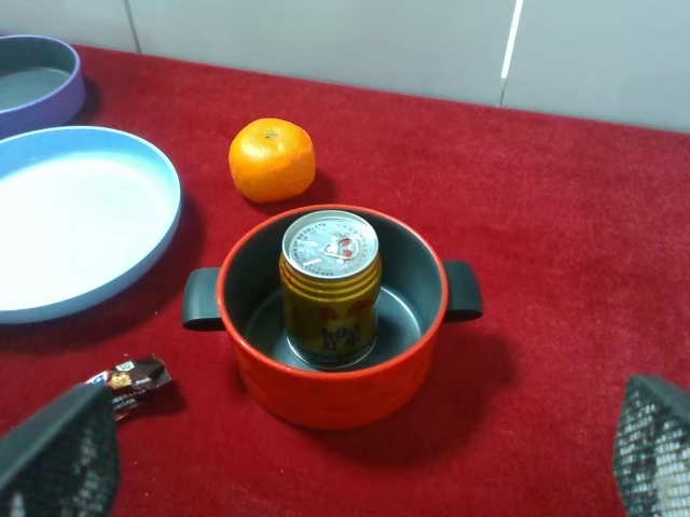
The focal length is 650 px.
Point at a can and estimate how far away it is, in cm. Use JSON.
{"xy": [329, 290], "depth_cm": 38.9}
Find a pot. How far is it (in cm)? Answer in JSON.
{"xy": [335, 388], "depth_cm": 37.2}
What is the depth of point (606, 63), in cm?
62.6
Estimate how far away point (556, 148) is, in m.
0.621
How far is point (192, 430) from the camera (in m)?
0.419
